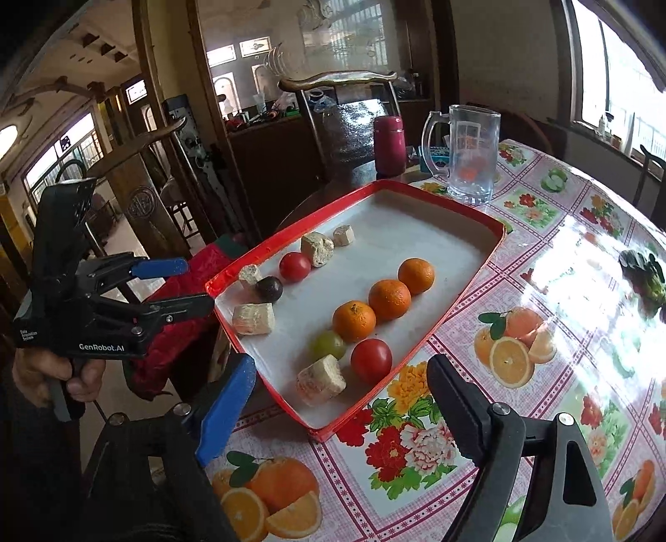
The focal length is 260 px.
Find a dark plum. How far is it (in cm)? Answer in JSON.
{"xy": [269, 289], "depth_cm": 24.5}
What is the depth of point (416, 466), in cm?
13.6
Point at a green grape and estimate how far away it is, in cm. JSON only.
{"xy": [329, 344], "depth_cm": 19.1}
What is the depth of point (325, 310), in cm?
24.3
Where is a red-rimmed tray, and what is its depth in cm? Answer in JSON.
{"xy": [444, 260], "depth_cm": 26.8}
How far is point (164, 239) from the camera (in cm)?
61.8
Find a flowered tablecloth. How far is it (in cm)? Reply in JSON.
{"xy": [541, 333], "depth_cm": 18.5}
